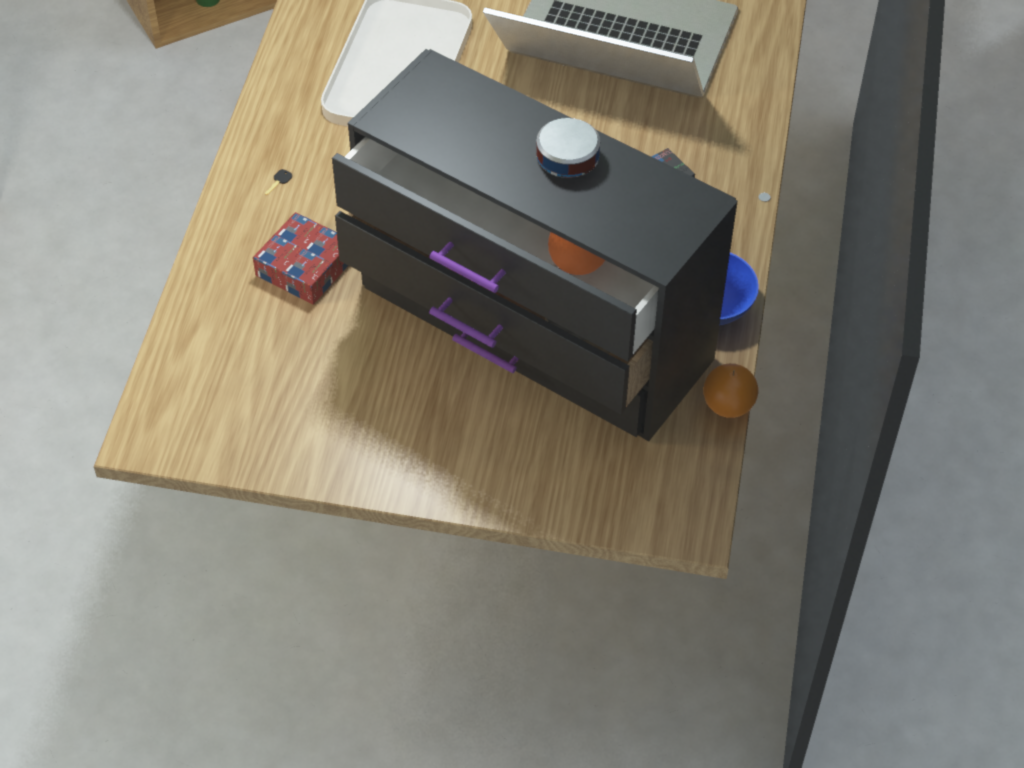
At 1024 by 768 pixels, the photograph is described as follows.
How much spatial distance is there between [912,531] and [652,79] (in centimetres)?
94.7

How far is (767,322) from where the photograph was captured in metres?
3.64

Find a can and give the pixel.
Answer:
(568, 147)

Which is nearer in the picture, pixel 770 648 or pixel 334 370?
pixel 334 370

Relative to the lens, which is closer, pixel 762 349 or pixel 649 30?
pixel 649 30

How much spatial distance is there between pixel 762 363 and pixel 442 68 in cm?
117.6

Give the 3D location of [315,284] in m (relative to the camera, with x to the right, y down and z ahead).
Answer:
(-0.292, -0.148, 2.787)

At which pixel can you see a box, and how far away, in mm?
(300, 258), 2809 mm

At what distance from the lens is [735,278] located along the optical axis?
111.13 inches

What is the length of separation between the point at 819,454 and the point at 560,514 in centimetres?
92.5

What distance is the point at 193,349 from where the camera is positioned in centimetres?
275.9

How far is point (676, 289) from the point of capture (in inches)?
95.91

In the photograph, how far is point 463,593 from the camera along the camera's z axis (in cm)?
326.5

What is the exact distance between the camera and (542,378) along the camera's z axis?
2.69 metres

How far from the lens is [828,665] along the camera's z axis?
2.67 m

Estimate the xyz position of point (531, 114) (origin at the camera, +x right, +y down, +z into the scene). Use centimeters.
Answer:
(2.7, -37.0, 257.8)

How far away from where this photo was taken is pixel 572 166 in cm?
248.3

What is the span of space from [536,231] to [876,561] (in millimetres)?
1077
